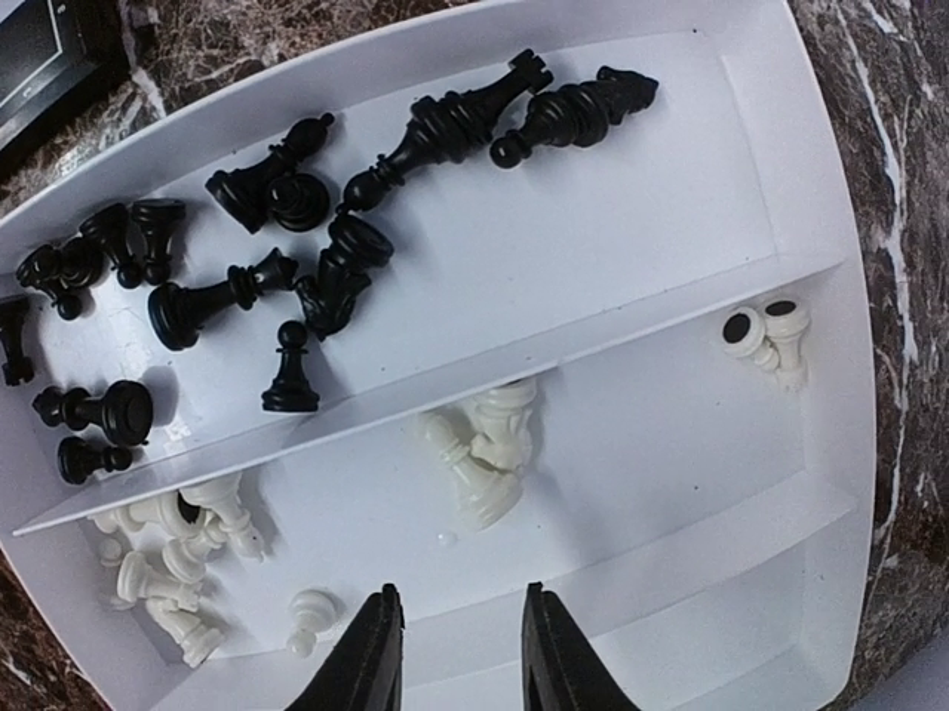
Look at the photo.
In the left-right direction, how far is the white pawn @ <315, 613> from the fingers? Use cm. 4.9 centimetres to the left
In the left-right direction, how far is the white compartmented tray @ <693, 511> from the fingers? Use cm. 7.8 centimetres to the right
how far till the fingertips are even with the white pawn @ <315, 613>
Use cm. 3.6 centimetres
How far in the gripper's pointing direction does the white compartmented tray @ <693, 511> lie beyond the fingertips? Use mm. 54 millimetres
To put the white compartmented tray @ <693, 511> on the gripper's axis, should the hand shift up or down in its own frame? down
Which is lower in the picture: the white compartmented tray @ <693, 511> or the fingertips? the fingertips
